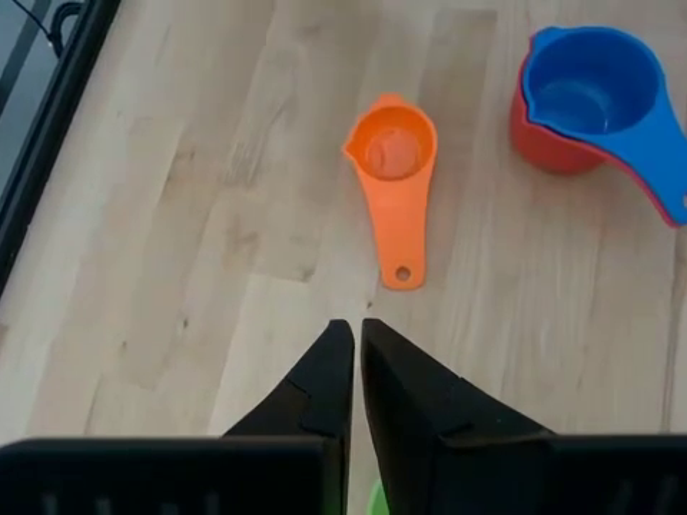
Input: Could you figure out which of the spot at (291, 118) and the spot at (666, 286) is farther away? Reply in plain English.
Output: Between the spot at (291, 118) and the spot at (666, 286), the greater distance from the camera belongs to the spot at (291, 118).
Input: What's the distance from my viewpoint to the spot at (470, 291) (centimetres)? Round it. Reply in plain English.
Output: The spot at (470, 291) appears at a camera distance of 33cm.
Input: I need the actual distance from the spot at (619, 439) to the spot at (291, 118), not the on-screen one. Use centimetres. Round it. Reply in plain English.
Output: The segment joining the spot at (619, 439) and the spot at (291, 118) has a length of 38cm.
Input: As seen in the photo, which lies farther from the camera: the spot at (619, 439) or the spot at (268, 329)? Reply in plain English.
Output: Measured from the camera, the farther of the spot at (619, 439) and the spot at (268, 329) is the spot at (268, 329).
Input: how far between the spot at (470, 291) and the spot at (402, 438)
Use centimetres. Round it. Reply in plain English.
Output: The vector from the spot at (470, 291) to the spot at (402, 438) has a length of 27cm.
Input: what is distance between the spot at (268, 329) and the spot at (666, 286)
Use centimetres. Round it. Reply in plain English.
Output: The distance from the spot at (268, 329) to the spot at (666, 286) is 27cm.
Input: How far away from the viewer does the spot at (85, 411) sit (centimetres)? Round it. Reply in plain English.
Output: From the viewpoint of this photo, the spot at (85, 411) is 34cm away.
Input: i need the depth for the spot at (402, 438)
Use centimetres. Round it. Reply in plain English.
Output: The depth of the spot at (402, 438) is 7cm.
